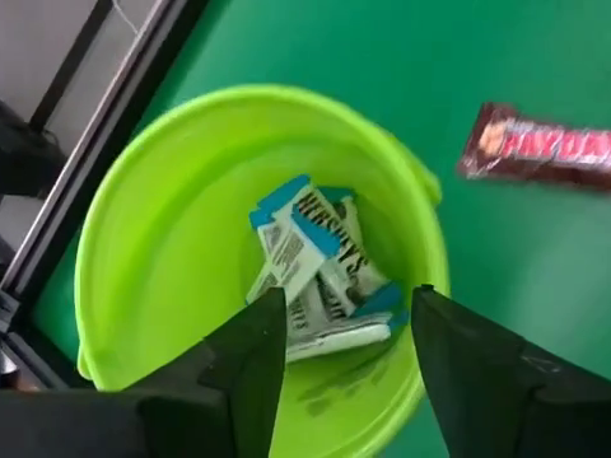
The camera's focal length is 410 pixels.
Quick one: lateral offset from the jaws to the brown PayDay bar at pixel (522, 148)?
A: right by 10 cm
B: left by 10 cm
A
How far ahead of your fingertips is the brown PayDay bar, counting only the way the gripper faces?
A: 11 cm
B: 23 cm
A
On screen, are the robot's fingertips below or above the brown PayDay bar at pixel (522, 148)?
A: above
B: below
B
